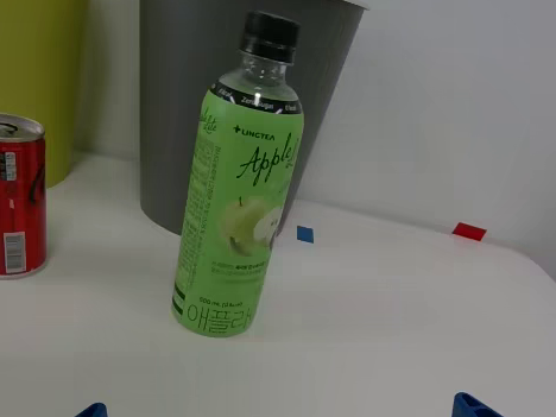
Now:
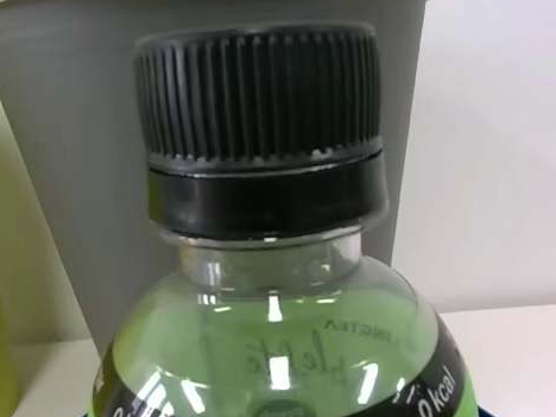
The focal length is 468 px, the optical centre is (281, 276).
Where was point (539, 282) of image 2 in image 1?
[410, 213]
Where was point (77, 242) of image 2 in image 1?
[165, 74]
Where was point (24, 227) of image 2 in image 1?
[95, 65]
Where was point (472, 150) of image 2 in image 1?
[389, 111]
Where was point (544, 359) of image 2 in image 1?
[390, 247]
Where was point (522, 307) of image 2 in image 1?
[394, 225]
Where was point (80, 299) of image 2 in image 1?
[147, 109]
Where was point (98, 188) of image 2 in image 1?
[189, 48]
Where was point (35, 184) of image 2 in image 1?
[149, 37]
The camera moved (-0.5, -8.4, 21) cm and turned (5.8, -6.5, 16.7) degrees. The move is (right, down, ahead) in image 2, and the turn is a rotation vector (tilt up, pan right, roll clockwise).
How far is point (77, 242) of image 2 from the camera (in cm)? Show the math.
Same point in image 1: (165, 74)
Lens distortion: small
Corrected for the turn = (165, 74) rotated by (-5.8, 6.5, -16.7) degrees = (179, 163)
Parallax in x = 179 - 77 = 102 px
Pixels from centre = 179 - 281 = -102 px
Depth = (focal length · move right - pixels from centre · move ahead) / parallax = (468 · (-0.5) - (-102) · 21) / 102 = (-234 - (-2142)) / 102 = 1908 / 102 = 18.7 cm
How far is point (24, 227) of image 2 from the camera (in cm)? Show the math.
Same point in image 1: (95, 65)
Lens distortion: small
Corrected for the turn = (95, 65) rotated by (-5.8, 6.5, -16.7) degrees = (117, 176)
Parallax in x = 117 - 24 = 93 px
Pixels from centre = 117 - 281 = -164 px
Depth = (focal length · move right - pixels from centre · move ahead) / parallax = (468 · (-0.5) - (-164) · 21) / 93 = (-234 - (-3444)) / 93 = 3210 / 93 = 34.5 cm
